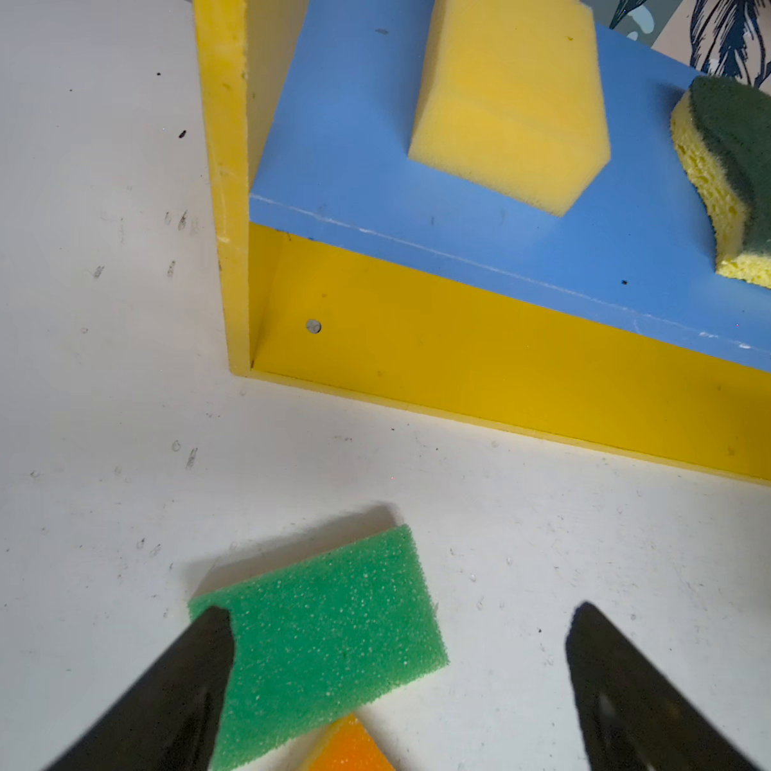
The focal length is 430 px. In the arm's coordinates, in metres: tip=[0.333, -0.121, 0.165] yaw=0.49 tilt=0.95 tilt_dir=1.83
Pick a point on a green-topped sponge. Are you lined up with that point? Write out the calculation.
Green-topped sponge: pixel (329, 640)
Where the gripper would land, going straight down: (308, 611)
Error right in the picture ≈ 0.011 m
Error up in the picture ≈ -0.011 m
Picture right, in the arm's axes = (cos(yaw), sin(yaw)) = (cos(0.49), sin(0.49)) = (0.882, 0.471)
Picture up, in the arm's axes = (-sin(yaw), cos(yaw)) = (-0.471, 0.882)
Move = error right * picture right + error up * picture up = 0.011 * (0.882, 0.471) + (-0.011) * (-0.471, 0.882) = (0.015, -0.005) m
Goal = tip + move = (0.333, -0.121) + (0.015, -0.005) = (0.348, -0.126) m
Distance to move = sqrt(0.015^2 + (-0.005)^2) = 0.016 m
Lined up (within 0.02 m)? 0.016 < 0.02, so yes
